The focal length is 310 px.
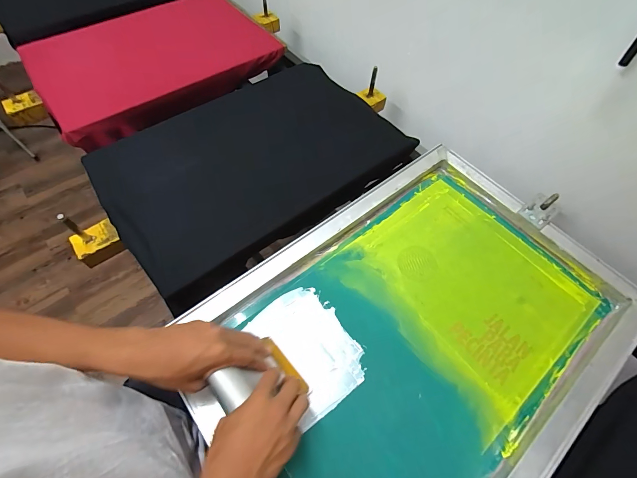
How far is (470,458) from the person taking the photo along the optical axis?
41.3cm

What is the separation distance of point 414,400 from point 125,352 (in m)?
0.38

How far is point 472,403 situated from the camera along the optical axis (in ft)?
1.47

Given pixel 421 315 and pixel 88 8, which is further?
pixel 88 8

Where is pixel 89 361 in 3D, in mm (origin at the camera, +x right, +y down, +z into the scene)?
(-235, 126, 319)

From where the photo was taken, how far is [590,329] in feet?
1.68

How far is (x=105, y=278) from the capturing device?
4.669 feet

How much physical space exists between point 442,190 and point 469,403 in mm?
396

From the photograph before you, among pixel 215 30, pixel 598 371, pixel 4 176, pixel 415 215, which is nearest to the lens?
pixel 598 371

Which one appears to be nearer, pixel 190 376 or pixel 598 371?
pixel 190 376

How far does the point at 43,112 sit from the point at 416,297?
3.185 feet

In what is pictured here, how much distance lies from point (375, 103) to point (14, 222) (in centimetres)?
182.8

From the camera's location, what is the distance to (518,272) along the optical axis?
558mm

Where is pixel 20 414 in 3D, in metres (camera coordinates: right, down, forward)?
(-0.204, 0.120, 0.213)

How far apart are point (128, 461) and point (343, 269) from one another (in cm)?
37.4

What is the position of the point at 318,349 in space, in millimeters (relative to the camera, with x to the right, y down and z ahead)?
(0, 170, 477)

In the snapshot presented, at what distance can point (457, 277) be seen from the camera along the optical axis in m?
0.55

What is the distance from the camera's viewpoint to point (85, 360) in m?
0.32

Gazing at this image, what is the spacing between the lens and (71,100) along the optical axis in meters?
0.96

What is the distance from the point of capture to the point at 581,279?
0.56 metres

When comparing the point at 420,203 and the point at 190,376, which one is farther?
the point at 420,203

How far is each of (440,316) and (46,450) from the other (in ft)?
1.61

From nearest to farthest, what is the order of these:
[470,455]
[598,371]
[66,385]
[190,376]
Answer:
[66,385] → [190,376] → [470,455] → [598,371]
